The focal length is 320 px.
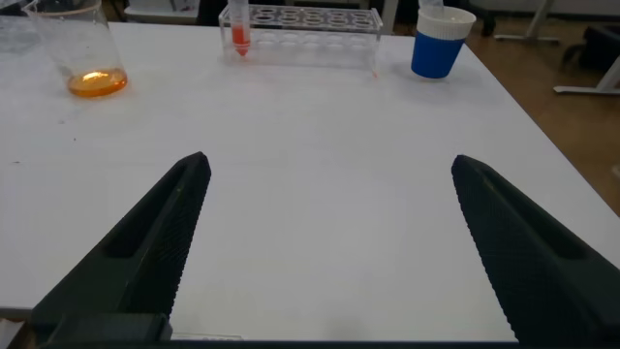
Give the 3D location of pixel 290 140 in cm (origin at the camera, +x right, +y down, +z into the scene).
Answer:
(-2.0, -4.4, 36.8)

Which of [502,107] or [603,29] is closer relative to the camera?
[502,107]

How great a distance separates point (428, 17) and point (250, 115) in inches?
10.90

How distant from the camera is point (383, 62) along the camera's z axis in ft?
1.741

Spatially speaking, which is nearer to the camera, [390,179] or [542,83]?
[390,179]

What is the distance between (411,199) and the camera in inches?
12.07

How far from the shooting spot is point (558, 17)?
3187mm

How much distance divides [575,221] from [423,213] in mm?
144

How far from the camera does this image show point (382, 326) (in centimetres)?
22.0

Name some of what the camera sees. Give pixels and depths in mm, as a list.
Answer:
- orange-red tube (238,35): 481 mm

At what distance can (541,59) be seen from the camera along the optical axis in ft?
7.835

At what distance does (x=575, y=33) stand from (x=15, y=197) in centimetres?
397.2

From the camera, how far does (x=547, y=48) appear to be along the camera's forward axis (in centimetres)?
254.2

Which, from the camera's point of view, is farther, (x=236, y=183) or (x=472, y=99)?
(x=472, y=99)

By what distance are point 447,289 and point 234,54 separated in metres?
0.463

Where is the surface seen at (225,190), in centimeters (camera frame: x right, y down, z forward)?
(-8.0, 1.2, 30.6)

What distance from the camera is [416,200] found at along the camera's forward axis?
0.307m

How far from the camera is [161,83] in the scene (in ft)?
1.484
